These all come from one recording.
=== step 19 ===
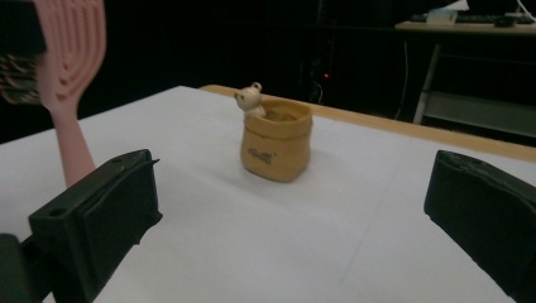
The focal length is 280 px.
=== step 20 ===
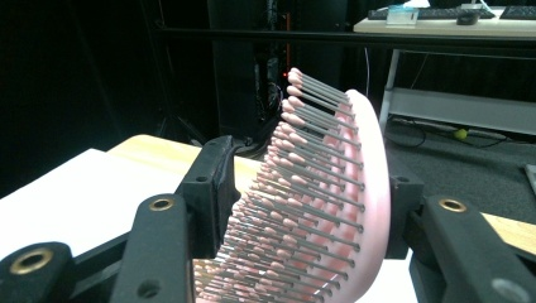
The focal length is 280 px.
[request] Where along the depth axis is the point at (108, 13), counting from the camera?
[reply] about 115.4cm
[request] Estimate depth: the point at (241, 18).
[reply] about 136.2cm
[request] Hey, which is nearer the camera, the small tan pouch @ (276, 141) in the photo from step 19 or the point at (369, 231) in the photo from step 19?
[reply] the point at (369, 231) in the photo from step 19
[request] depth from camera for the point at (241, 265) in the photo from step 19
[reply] about 22.3cm
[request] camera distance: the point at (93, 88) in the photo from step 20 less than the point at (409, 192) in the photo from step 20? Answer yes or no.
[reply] no
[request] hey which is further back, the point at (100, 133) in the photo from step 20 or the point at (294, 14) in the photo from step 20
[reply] the point at (294, 14) in the photo from step 20
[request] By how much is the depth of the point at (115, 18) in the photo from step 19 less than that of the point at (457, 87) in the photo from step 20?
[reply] 28.6cm
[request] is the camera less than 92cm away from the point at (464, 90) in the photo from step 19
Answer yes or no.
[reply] no
